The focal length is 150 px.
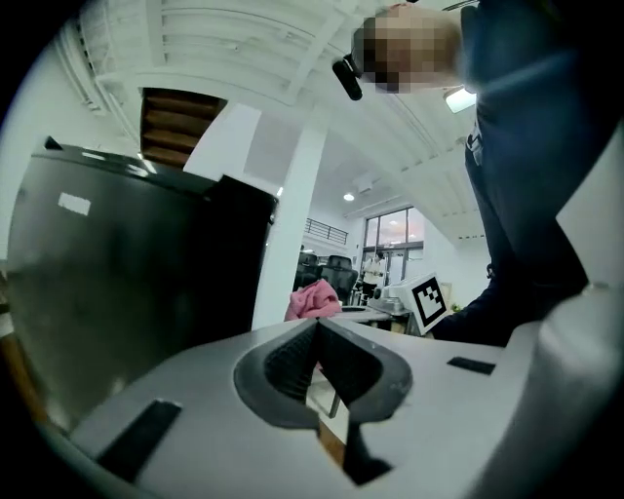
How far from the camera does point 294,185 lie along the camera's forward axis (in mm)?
1045

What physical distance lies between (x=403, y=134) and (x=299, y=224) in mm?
1748

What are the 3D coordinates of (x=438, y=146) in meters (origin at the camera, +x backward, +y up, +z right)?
(-1.344, 1.277, 1.561)

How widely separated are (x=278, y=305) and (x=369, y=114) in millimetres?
2138

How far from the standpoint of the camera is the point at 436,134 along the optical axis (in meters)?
1.195

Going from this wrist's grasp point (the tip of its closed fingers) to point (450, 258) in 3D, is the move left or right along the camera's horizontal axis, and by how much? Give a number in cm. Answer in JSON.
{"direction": "right", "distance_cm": 423.2}

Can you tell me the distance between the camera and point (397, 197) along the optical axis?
552.6 cm

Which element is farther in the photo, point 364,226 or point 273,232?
point 364,226

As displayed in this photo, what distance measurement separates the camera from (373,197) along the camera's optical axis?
624.1cm

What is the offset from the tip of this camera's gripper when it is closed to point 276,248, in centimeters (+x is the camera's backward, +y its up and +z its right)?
(-85.7, 4.1, -27.3)

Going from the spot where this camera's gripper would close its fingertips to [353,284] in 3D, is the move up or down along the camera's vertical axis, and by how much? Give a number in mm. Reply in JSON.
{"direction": "down", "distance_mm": 443}

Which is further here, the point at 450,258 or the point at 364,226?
the point at 364,226

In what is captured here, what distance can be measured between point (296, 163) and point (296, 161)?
1.8 cm

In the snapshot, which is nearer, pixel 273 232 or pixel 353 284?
pixel 273 232

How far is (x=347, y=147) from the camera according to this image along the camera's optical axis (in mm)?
1615

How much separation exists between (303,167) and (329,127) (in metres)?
0.736

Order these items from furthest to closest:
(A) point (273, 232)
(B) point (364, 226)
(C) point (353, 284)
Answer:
(B) point (364, 226), (C) point (353, 284), (A) point (273, 232)

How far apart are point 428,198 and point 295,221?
272.3 cm

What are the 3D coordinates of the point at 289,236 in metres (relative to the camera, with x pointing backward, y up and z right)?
(-1.012, 0.069, -0.187)

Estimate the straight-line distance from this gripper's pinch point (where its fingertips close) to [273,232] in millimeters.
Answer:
910

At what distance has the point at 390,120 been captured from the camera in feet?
4.208

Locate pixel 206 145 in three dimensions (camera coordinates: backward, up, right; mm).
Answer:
(-987, 902, -983)

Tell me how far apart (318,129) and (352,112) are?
61.8 centimetres

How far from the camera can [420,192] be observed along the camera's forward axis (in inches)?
85.84

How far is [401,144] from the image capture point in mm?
1567

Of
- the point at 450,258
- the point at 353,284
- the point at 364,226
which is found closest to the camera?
the point at 353,284

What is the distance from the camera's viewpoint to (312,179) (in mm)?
1119
